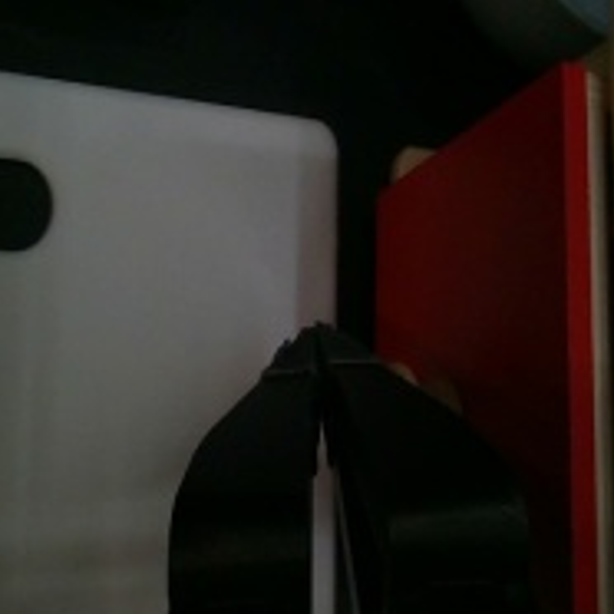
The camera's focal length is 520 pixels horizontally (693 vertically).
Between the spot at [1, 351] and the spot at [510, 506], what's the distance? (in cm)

approx 14.7 cm

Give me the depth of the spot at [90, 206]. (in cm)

Looks like 16.4 cm.

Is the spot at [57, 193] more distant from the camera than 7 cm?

Yes.

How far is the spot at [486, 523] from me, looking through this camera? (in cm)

Depth: 7.2 cm.

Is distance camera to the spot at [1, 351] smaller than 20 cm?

Yes.

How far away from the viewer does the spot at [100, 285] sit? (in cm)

Depth: 16.4 cm.

